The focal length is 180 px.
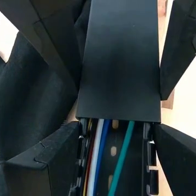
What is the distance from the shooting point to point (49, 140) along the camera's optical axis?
7.6 centimetres

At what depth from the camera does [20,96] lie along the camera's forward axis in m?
0.146

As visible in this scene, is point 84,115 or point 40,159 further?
point 84,115

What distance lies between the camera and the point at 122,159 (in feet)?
0.359

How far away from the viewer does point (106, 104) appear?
10.1 cm

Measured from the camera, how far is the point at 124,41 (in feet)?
0.372

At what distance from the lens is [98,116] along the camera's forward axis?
9.9 centimetres

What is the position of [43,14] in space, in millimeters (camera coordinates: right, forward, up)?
(-23, 74, 34)

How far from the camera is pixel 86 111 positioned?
101 mm

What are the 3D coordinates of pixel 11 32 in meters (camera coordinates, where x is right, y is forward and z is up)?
(-0.093, 0.190, 0.070)

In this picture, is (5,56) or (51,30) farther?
(5,56)

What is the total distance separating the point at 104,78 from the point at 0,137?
0.092 meters

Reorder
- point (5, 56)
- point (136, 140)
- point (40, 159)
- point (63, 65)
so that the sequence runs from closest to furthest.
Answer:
point (40, 159)
point (63, 65)
point (136, 140)
point (5, 56)

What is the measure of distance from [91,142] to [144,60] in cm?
5.9

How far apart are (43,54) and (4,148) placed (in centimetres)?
8.6

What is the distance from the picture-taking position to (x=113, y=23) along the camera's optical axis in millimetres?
118

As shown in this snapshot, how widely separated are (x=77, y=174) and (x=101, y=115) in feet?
0.113
